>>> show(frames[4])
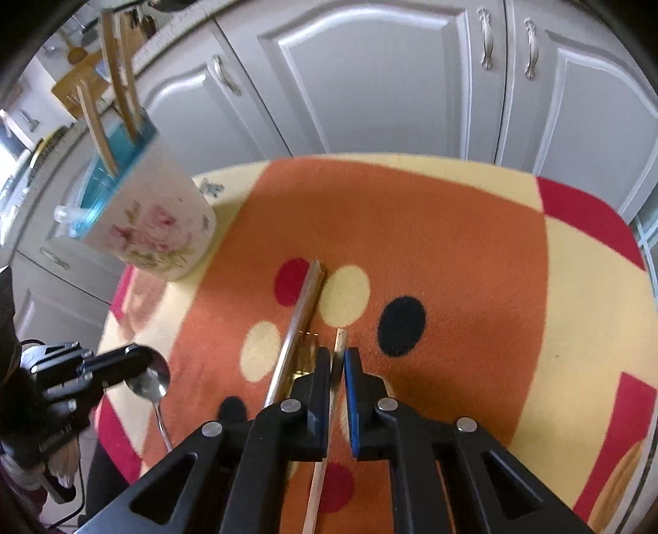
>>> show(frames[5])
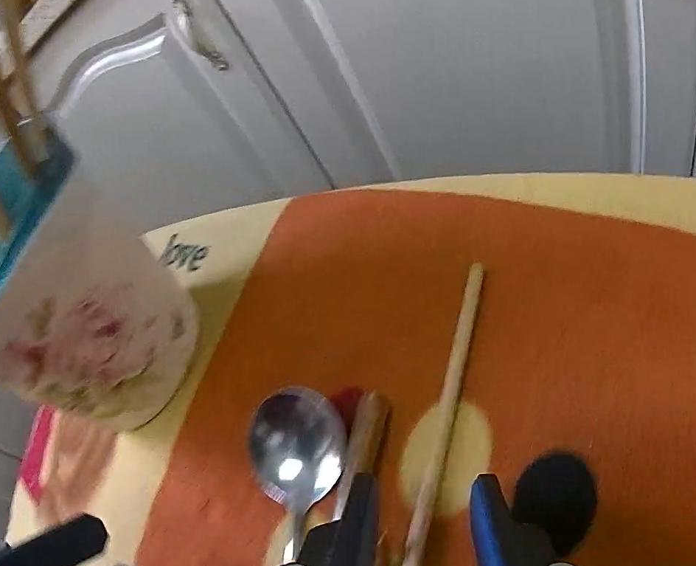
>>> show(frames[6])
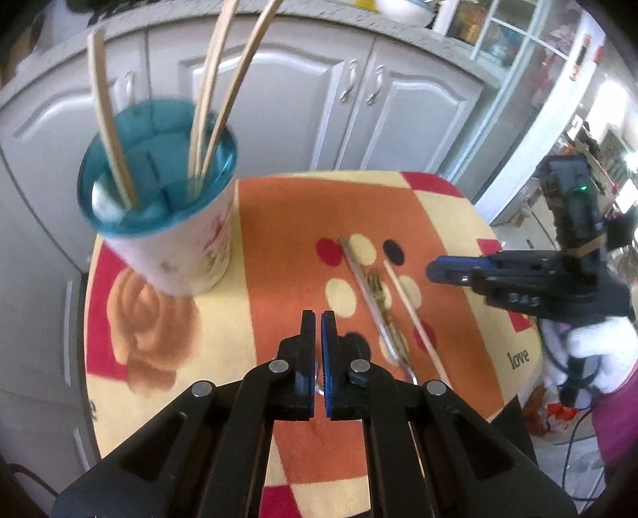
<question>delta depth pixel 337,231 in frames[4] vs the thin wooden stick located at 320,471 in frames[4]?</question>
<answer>2.7 inches</answer>
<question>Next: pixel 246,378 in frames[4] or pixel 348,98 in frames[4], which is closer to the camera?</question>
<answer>Pixel 246,378 in frames[4]</answer>
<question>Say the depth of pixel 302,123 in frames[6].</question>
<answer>19.6 inches</answer>
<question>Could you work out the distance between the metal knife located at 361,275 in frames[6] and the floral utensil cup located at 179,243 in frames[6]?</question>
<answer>6.9 inches</answer>
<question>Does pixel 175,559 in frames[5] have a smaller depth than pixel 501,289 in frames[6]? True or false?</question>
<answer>False</answer>
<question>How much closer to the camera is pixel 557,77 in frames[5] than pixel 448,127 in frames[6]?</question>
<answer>9.9 inches</answer>
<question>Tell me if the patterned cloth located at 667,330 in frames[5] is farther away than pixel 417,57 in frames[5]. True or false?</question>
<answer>False</answer>
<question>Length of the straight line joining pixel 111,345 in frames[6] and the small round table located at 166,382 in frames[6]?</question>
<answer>2.8 inches</answer>
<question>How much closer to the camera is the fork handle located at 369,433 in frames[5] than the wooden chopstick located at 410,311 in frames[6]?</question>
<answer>3.5 inches</answer>
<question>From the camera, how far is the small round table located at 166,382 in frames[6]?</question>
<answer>6.3 inches</answer>
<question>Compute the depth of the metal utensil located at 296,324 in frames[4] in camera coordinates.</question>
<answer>6.0 inches</answer>
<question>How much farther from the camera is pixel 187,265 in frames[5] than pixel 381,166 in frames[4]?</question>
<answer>3.5 inches</answer>
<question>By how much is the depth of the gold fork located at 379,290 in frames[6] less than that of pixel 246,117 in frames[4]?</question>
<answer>7.0 inches</answer>
